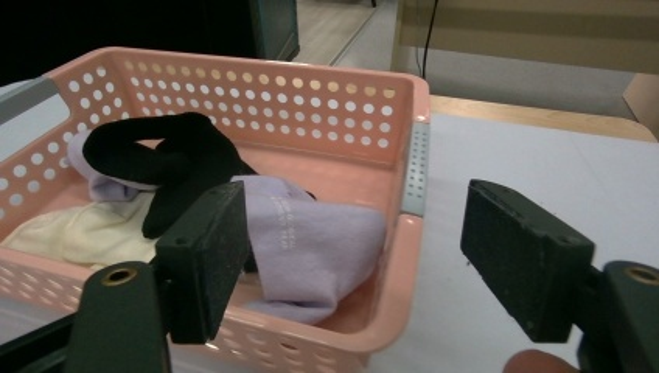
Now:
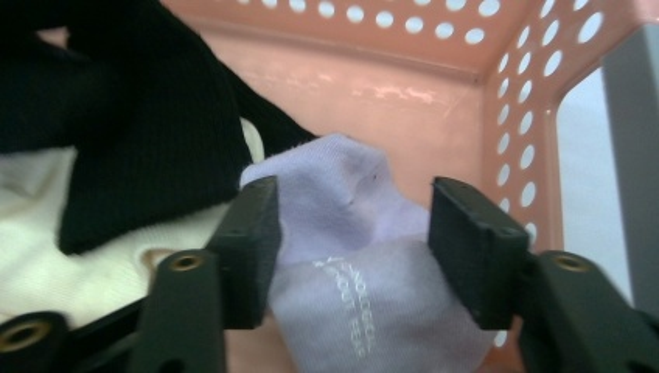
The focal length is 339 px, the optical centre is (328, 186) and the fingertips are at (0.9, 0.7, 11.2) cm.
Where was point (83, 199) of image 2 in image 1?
[160, 207]
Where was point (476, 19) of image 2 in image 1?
[380, 133]
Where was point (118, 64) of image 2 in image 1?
[187, 154]
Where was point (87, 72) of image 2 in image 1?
[171, 155]
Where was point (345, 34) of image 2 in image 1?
[312, 145]
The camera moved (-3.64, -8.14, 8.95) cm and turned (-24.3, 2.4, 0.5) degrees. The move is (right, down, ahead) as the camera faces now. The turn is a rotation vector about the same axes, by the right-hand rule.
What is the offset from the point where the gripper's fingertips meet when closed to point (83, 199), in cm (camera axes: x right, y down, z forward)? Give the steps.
Same point in image 1: (160, 207)
Lens distortion: small
Corrected for the turn = (160, 207) rotated by (24.3, -2.4, -0.5) degrees = (129, 58)
Parallax in y = 58 - 199 = -141 px
Pixels from centre = 58 - 186 = -128 px
Depth = (focal length × move down - pixels from centre × move ahead) / parallax = (339 × (-8.14) - (-128) × 8.95) / (-141) = (-2759.46 - (-1145.6)) / (-141) = -1613.86 / (-141) = 11.4 cm
Right of the camera ≈ -8.4 cm
Down from the camera ≈ 0.5 cm
Offset = (right, down, depth) - fingertips = (-8.4, 0.5, 11.4) - (0.9, 0.7, 11.2) = (-9.3, -0.2, 0.2) cm
Between the fingers? no
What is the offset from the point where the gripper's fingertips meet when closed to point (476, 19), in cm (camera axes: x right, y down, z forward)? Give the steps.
Same point in image 1: (380, 133)
Lens distortion: small
Corrected for the turn = (380, 133) rotated by (24.3, -2.4, -0.5) degrees = (372, -35)
Parallax in x = 372 - 476 = -104 px
Pixels from centre = 372 - 328 = 44 px
Depth = (focal length × move right - pixels from centre × move ahead) / parallax = (339 × (-3.64) - 44 × 8.95) / (-104) = (-1233.96 - 393.8) / (-104) = -1627.76 / (-104) = 15.7 cm
Right of the camera = (x - centre x) × depth / focal length = (476 - 328) × 15.7 / 339 = 6.9 cm
Down from the camera = (y - centre y) × depth / focal length = (19 - 186) × 15.7 / 339 = -7.7 cm
Offset = (right, down, depth) - fingertips = (6.9, -7.7, 15.7) - (0.9, 0.7, 11.2) = (6.0, -8.4, 4.5) cm
Between the fingers? no
